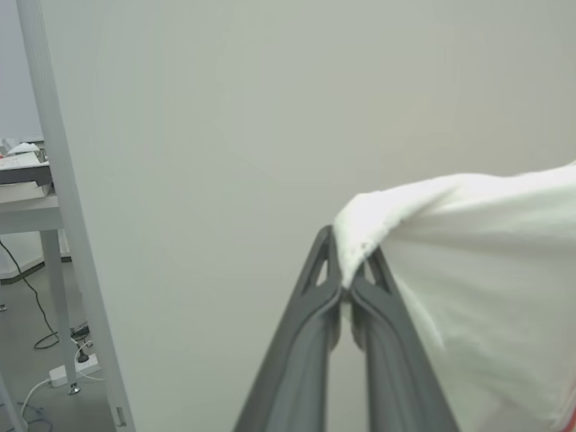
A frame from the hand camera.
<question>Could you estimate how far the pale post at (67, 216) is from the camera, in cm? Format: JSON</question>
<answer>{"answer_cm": 51.7}</answer>
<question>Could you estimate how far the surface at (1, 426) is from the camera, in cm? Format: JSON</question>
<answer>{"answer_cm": 126.7}</answer>
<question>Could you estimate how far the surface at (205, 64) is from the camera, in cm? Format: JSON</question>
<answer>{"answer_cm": 46.1}</answer>
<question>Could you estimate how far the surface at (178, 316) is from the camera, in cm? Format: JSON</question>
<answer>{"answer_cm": 53.5}</answer>
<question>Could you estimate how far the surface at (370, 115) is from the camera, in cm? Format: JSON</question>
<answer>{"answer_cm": 46.2}</answer>
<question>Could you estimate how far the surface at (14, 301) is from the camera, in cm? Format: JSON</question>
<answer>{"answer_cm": 238.1}</answer>
